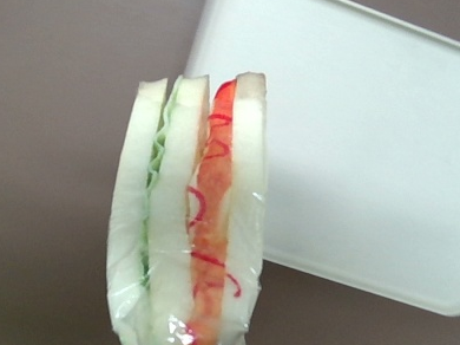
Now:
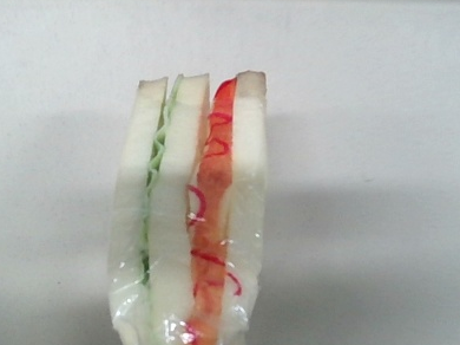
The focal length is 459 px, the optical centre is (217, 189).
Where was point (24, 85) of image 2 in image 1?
[299, 49]
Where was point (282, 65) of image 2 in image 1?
[432, 85]
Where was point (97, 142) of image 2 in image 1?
[322, 91]
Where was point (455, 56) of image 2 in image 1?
out of view
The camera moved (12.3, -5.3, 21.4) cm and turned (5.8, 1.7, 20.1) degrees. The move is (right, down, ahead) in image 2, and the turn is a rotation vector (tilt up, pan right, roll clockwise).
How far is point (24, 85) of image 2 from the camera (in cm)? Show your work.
Match in image 1: (299, 49)
Lens distortion: small
Corrected for the turn = (299, 49) rotated by (-5.8, -1.7, -20.1) degrees = (240, 81)
Shift in x = 240 - 24 = 216 px
Pixels from centre = 240 - 217 = 23 px
Depth = (focal length · move right - pixels from centre · move ahead) / shift = (459 · 12.3 - 23 · 21.4) / 216 = (5645.7 - 492.2) / 216 = 5153.5 / 216 = 23.9 cm
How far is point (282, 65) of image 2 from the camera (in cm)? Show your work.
Match in image 1: (432, 85)
Lens distortion: small
Corrected for the turn = (432, 85) rotated by (-5.8, -1.7, -20.1) degrees = (372, 71)
Shift in x = 372 - 282 = 90 px
Pixels from centre = 372 - 217 = 155 px
Depth = (focal length · move right - pixels from centre · move ahead) / shift = (459 · 12.3 - 155 · 21.4) / 90 = (5645.7 - 3317) / 90 = 2328.7 / 90 = 25.9 cm
